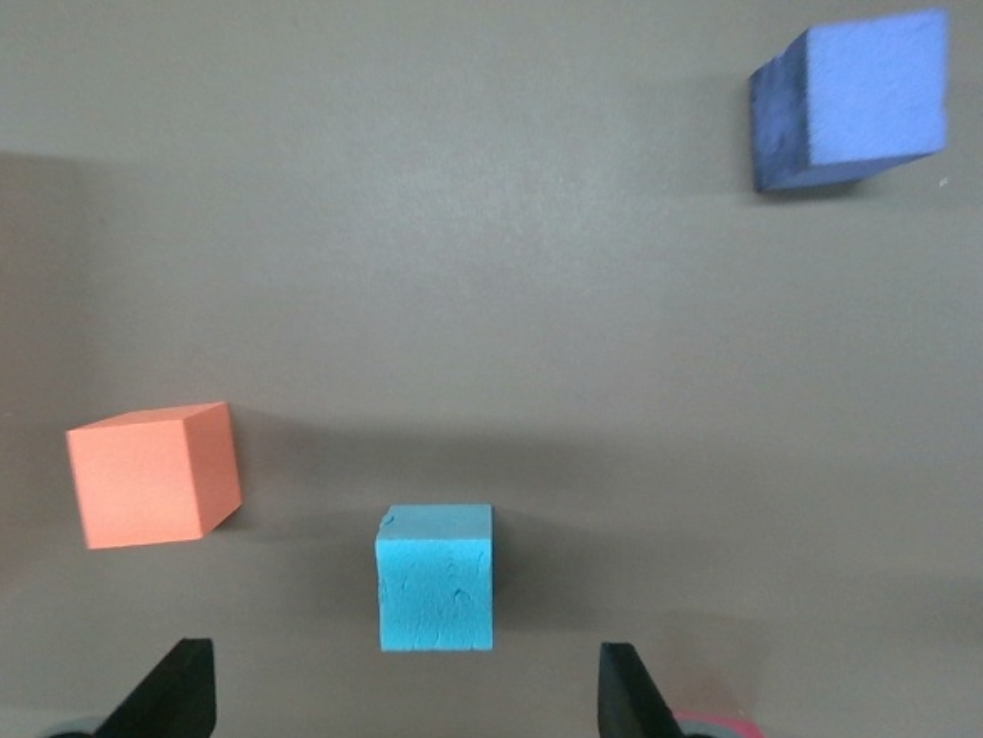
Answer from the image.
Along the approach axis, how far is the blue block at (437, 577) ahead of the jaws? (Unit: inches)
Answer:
roughly 6.2 inches
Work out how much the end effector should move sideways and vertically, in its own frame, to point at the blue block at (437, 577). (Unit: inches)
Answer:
0.1 inches to the right; 1.4 inches down
